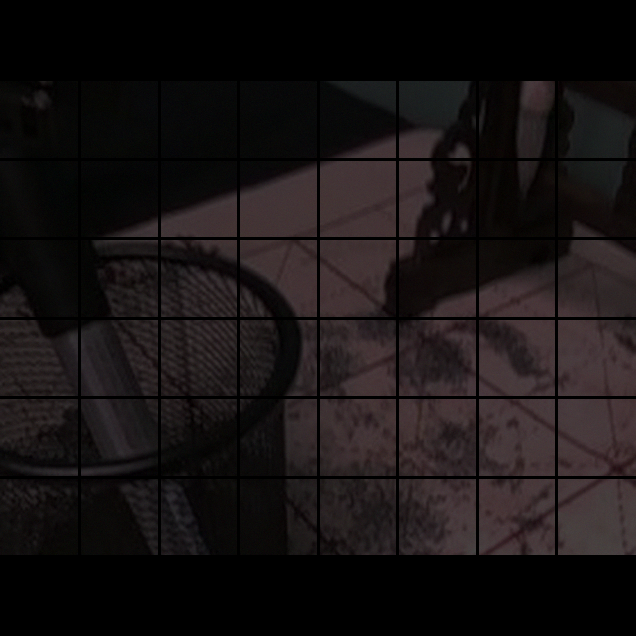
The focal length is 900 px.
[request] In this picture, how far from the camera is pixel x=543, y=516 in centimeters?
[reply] 29.2
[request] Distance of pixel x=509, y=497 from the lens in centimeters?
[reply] 29.9
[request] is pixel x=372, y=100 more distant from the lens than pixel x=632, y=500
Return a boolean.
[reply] True
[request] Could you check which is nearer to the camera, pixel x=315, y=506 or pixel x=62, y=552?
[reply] pixel x=62, y=552
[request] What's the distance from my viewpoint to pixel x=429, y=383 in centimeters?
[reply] 34.9
